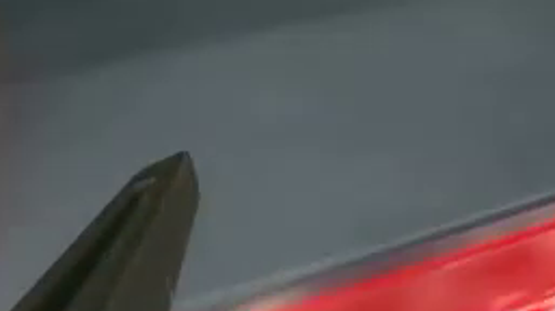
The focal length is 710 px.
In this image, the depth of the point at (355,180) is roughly 29.8 cm.
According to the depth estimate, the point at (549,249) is 28.2 cm from the camera.
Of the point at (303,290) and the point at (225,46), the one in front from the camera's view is the point at (303,290).
